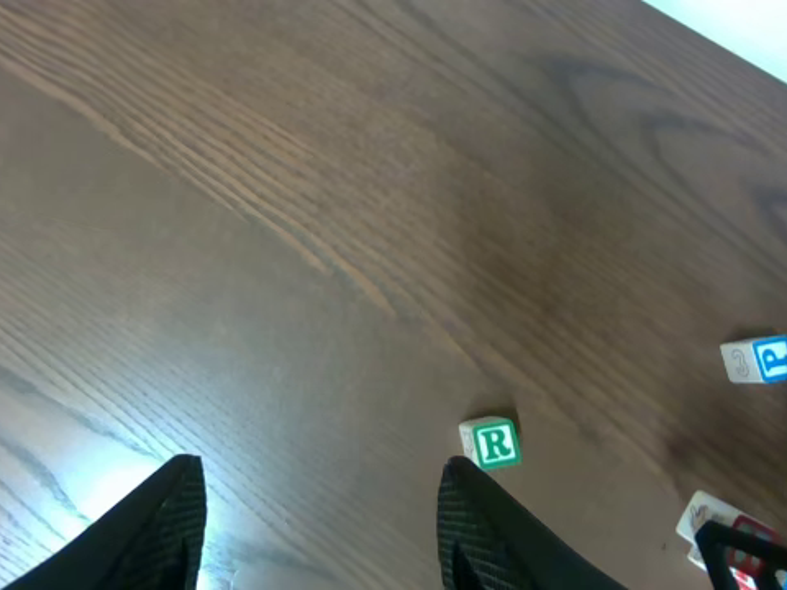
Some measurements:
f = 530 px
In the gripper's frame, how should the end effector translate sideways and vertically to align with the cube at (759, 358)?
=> Right: 31.8 cm and down: 13.4 cm.
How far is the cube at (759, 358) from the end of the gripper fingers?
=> 42.6 cm.
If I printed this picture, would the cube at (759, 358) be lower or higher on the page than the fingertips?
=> Higher.
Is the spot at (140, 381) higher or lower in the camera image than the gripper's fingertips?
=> Higher.
